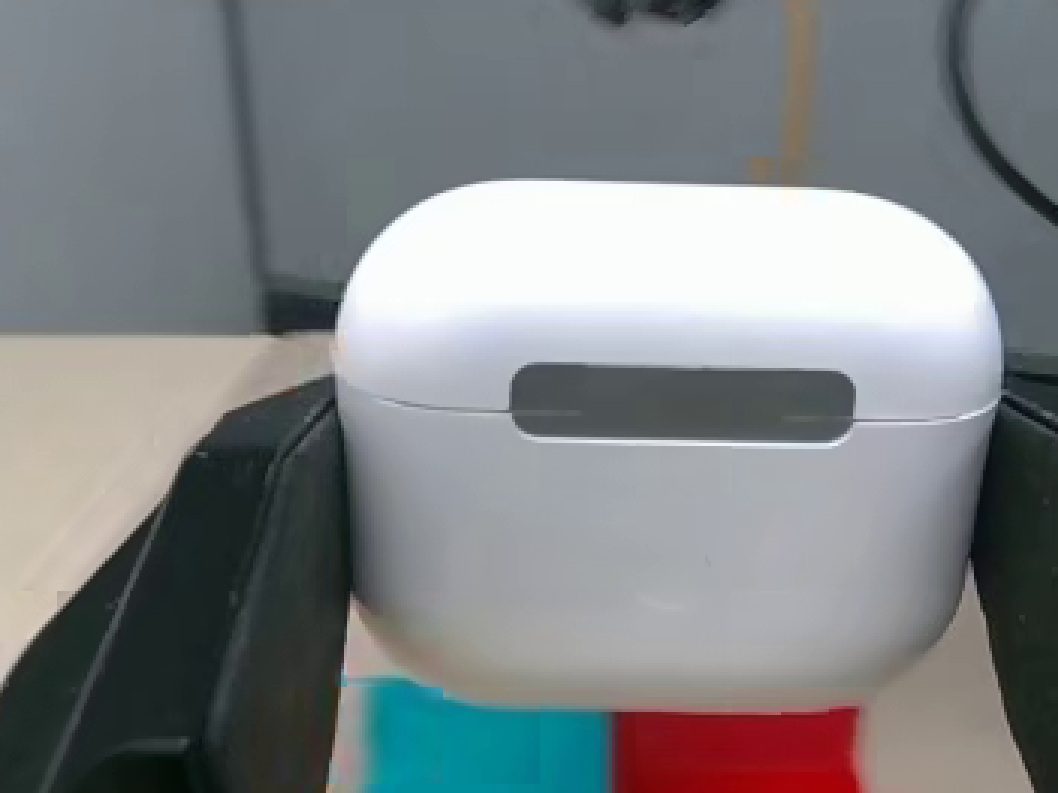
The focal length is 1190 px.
[request] How wide does the hand have to open to take the white case? Give it in cm. Round it. Tell me briefly.
[reply] Best guess: 5cm.
